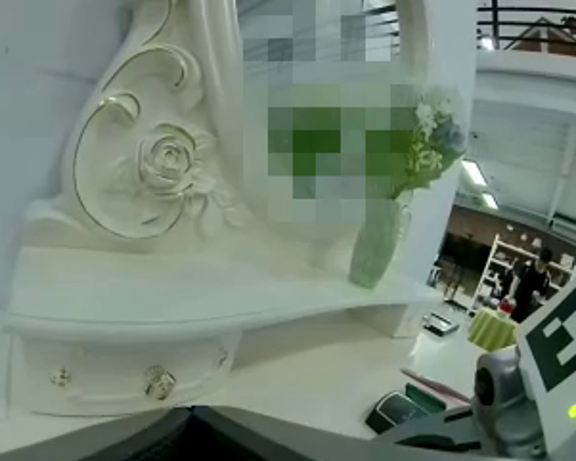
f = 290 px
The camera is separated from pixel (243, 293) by 24.9 cm.
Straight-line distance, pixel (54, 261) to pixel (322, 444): 22.2 cm.
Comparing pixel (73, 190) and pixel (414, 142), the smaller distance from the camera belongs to pixel (73, 190).
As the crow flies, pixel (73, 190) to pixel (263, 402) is 25.7 cm.
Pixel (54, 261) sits 17.5 cm from the camera.
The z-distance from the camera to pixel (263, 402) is 24.0 cm.
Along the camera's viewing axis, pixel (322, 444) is 7.6 cm out.
